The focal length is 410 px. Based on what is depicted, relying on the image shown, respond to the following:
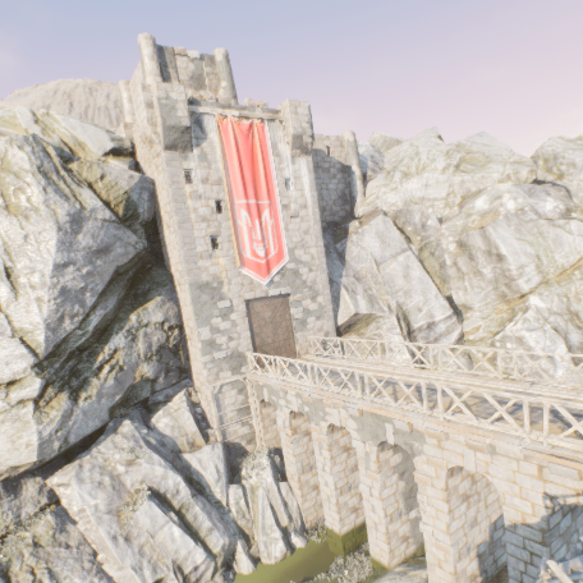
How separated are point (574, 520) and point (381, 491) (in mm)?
6241

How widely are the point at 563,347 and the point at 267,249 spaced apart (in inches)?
715

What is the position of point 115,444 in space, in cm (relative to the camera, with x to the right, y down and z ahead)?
(-811, 709, 1832)

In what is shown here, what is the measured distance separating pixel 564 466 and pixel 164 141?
66.9 ft

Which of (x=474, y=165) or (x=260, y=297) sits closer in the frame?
(x=260, y=297)

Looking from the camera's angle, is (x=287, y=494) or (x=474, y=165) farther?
(x=474, y=165)

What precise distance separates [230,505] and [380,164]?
26.9 m

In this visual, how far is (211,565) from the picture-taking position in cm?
1705

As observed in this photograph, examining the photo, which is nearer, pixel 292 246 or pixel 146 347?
pixel 146 347

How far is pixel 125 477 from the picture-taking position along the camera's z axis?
17720 mm

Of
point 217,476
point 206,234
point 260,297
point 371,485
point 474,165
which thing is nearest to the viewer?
point 371,485

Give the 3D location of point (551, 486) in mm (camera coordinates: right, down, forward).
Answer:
(6438, 4833, 9538)

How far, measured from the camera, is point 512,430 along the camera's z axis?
394 inches

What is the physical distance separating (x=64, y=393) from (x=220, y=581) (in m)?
10.9

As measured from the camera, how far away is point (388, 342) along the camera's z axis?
19.0 metres

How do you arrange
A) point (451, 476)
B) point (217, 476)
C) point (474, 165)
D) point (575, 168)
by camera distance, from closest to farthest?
point (451, 476) → point (217, 476) → point (575, 168) → point (474, 165)

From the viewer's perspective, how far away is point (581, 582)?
213 inches

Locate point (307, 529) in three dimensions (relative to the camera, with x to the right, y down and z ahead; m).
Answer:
(0.83, 12.42, 19.99)

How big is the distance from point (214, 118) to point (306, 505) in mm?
20634

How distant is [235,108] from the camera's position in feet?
76.1

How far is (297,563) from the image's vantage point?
1792cm

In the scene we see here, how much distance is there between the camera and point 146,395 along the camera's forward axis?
20.6 metres

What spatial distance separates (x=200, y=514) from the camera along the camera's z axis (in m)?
17.9
